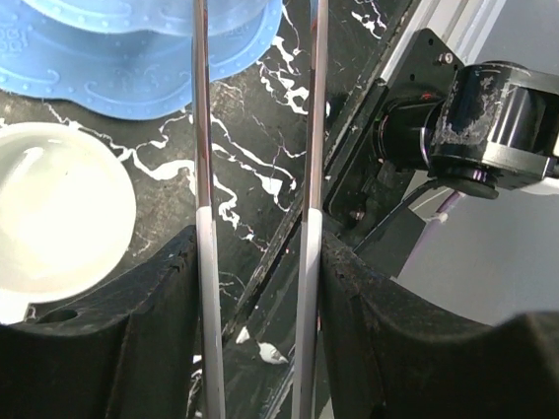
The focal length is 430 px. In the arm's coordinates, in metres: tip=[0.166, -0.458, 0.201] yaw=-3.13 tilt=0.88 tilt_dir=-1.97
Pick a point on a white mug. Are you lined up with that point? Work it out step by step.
White mug: at (36, 202)
Where the gripper would land if it went straight down: (154, 190)
Gap right in the picture: about -0.078 m
Gap up in the picture: about -0.004 m
Picture right, in the arm's axes = (cos(yaw), sin(yaw)) = (cos(-3.13), sin(-3.13)) = (-1.000, -0.012)
Picture up, in the arm's axes = (-sin(yaw), cos(yaw)) = (0.012, -1.000)
Move = gap right * picture right + gap up * picture up = -0.078 * (-1.000, -0.012) + (-0.004) * (0.012, -1.000) = (0.078, 0.005) m
New position = tip + move = (0.166, -0.458) + (0.078, 0.005) = (0.244, -0.453) m
Distance to move = sqrt(0.078^2 + 0.005^2) = 0.078 m
Lined up (within 0.02 m)? 0.078 >= 0.02, so no
